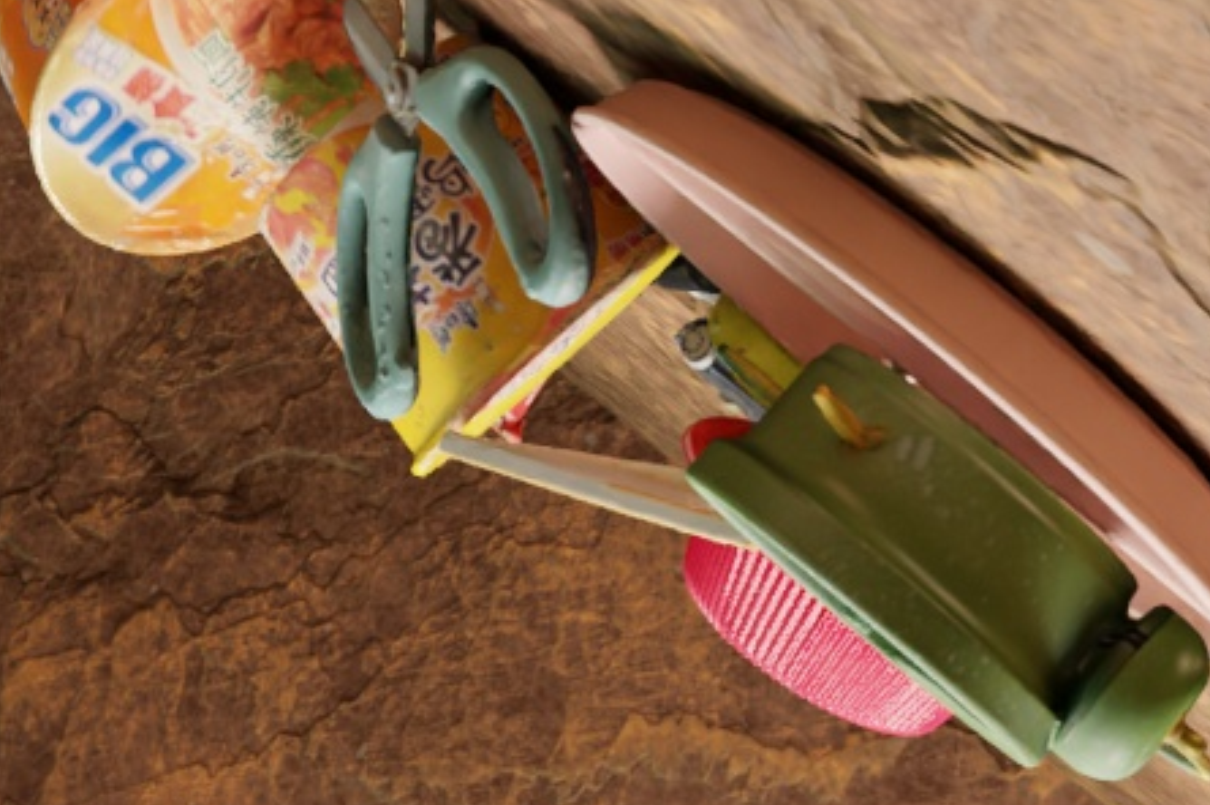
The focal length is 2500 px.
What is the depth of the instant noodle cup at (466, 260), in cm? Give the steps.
Edges: (410, 469), (659, 234)
True size ≈ 12.4 cm
Apparent size = √((659 - 410)² + (469 - 234)²) = 342 px
Distance from the camera = focal length · true size / apparent size = 2500 · 12.4 / 342 = 90.6 cm
